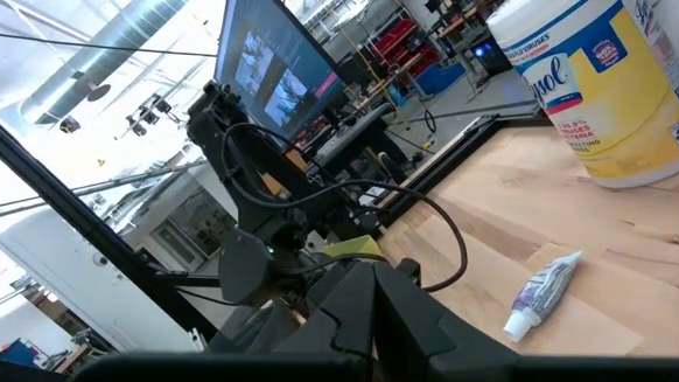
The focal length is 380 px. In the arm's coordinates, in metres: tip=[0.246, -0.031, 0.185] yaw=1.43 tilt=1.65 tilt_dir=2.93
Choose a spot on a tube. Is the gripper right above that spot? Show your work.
Tube: at (541, 292)
Going straight down, the gripper lands: below the image
Offset right in the image ≈ 0.059 m
Offset up in the image ≈ 0.195 m
Image right, in the arm's axes = (cos(yaw), sin(yaw)) = (cos(1.43), sin(1.43)) = (0.140, 0.990)
Image up, in the arm's axes = (-sin(yaw), cos(yaw)) = (-0.990, 0.140)
Move = offset right × image right + offset up × image up = 0.059 × (0.140, 0.990) + 0.195 × (-0.990, 0.140) = (-0.185, 0.086) m
Goal = tip + move = (0.246, -0.031) + (-0.185, 0.086) = (0.061, 0.055) m
Length of the move = √((-0.185)² + 0.086²) = 0.204 m
Lined up (within 0.02 m)? 0.204 ≥ 0.02, so no
